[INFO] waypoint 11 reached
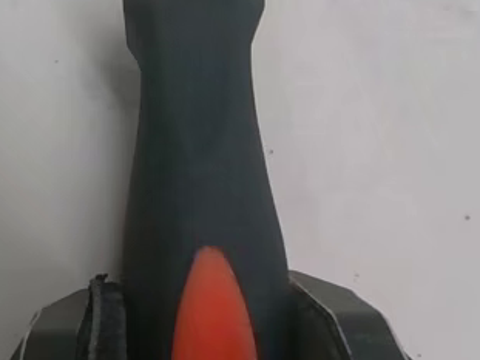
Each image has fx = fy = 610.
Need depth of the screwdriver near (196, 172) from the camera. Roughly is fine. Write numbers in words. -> eighty-one millimetres
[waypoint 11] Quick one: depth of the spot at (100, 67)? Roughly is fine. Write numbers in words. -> one hundred four millimetres
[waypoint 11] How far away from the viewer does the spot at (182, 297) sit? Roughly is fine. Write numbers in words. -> seventy-seven millimetres
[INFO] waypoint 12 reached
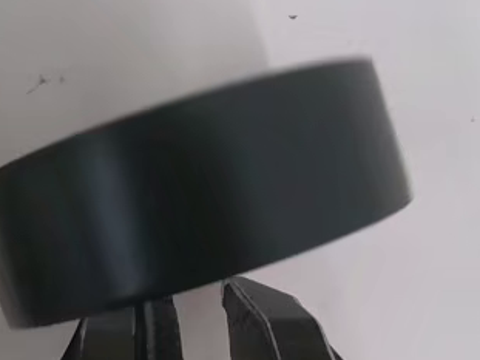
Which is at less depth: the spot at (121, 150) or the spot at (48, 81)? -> the spot at (121, 150)
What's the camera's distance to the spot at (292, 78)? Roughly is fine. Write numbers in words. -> seventy-nine millimetres
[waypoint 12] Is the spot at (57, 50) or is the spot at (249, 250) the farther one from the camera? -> the spot at (57, 50)
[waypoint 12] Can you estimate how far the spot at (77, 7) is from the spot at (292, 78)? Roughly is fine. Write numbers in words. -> forty-four millimetres
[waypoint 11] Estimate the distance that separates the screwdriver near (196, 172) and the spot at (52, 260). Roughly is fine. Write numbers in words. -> thirty-one millimetres
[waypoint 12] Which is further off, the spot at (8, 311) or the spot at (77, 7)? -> the spot at (77, 7)
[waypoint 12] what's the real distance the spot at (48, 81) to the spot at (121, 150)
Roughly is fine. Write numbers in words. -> thirty-nine millimetres
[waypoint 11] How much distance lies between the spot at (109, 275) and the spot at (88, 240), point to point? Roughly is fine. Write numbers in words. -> seven millimetres
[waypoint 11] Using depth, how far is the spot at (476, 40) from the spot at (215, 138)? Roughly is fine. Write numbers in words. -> sixty-four millimetres
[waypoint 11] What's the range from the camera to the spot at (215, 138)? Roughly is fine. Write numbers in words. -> eighty-three millimetres
